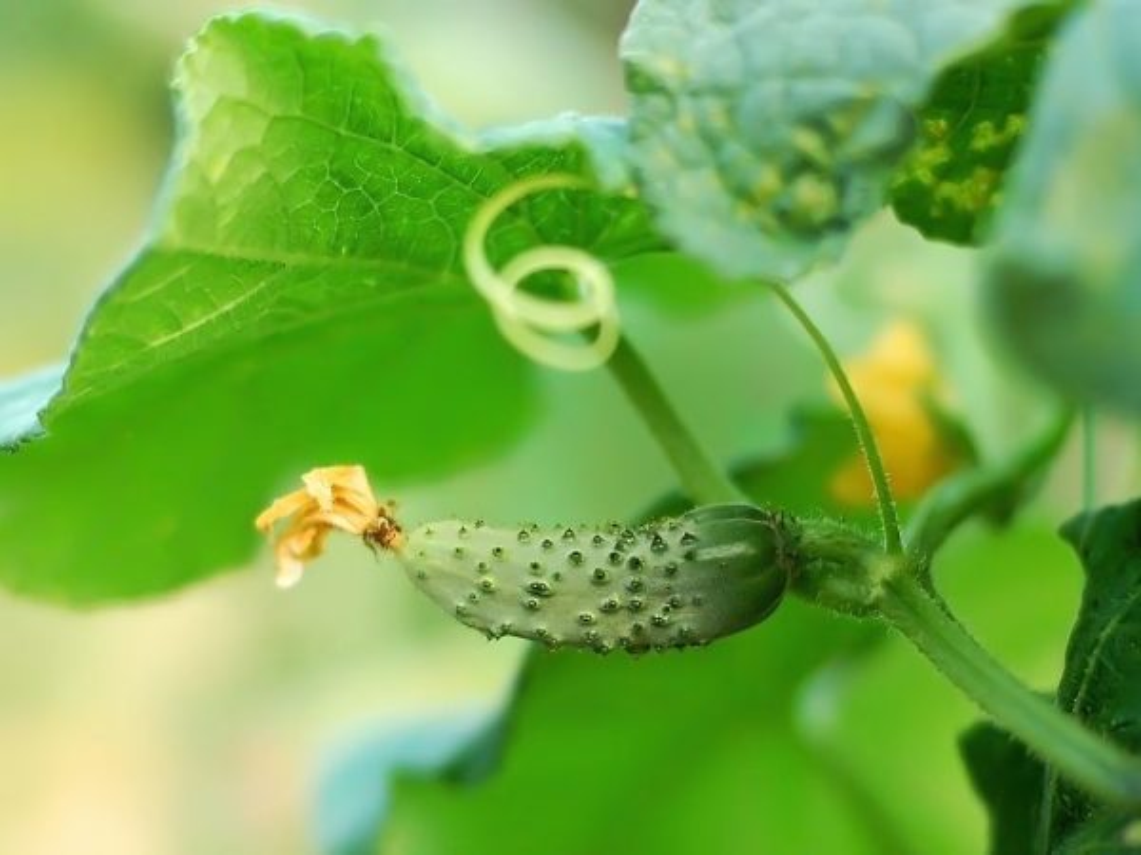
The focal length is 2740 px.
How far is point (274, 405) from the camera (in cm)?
52.3
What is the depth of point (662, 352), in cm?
70.5
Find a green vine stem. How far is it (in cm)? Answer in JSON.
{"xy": [856, 420], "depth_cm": 40.3}
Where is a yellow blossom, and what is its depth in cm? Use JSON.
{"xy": [896, 417], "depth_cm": 57.7}
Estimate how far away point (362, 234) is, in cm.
42.2
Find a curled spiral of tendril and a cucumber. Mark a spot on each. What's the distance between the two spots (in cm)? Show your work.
Curled spiral of tendril: pixel (542, 310), depth ≈ 45.3 cm
Cucumber: pixel (609, 576), depth ≈ 38.9 cm
Difference in the image plane ≈ 4.2 cm
Depth difference = 45.3 - 38.9 = 6.4 cm
Straight-line distance = √(difference in the image plane² + depth difference²) = √(4.2² + 6.4²) = 7.7 cm
